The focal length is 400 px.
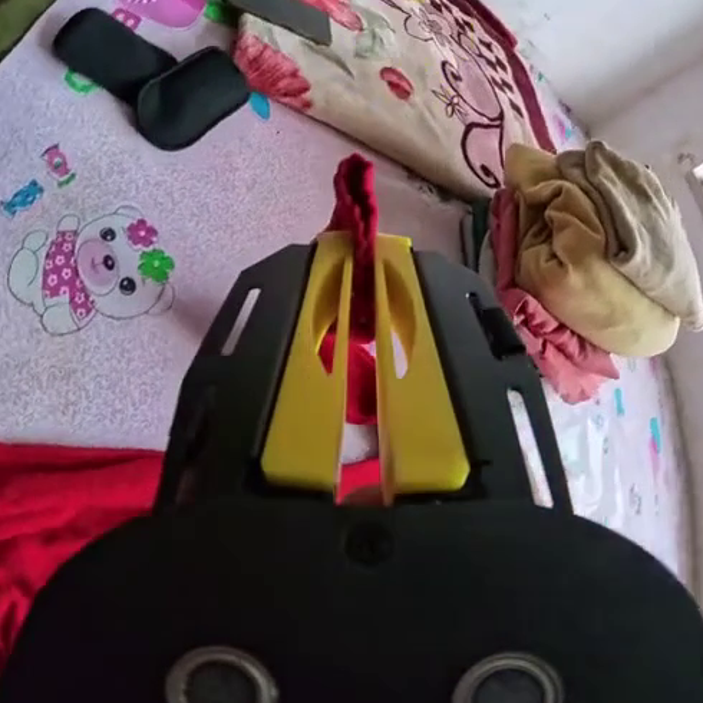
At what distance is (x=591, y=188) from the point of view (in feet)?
1.99

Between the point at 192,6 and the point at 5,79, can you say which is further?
the point at 192,6

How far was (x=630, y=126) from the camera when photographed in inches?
75.53

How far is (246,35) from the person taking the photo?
44.2 centimetres

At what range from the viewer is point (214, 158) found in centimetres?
44.7

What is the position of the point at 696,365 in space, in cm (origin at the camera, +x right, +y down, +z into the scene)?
(188.5, 22.2, 178.2)

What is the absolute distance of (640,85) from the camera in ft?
5.75

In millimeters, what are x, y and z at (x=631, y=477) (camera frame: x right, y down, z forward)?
(1012, 533, 1290)

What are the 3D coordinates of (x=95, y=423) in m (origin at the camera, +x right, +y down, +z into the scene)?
(-0.229, 0.079, 0.330)

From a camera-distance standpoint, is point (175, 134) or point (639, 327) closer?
point (175, 134)

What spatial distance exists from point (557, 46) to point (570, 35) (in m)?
0.10

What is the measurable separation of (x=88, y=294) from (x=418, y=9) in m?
1.21

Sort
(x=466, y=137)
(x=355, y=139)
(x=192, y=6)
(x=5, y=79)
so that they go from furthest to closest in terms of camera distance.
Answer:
1. (x=466, y=137)
2. (x=355, y=139)
3. (x=192, y=6)
4. (x=5, y=79)

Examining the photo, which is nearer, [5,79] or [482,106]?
[5,79]

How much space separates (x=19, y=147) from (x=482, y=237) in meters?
0.80

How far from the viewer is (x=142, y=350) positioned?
37.0cm

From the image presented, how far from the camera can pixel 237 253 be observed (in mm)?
456

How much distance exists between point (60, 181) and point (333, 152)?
1.367ft

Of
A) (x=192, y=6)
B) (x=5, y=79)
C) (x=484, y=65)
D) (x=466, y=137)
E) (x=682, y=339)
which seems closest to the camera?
(x=5, y=79)

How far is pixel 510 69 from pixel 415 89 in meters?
0.93

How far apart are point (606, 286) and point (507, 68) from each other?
123.4 cm

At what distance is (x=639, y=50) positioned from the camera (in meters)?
1.50

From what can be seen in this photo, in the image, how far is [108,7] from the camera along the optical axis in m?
0.34
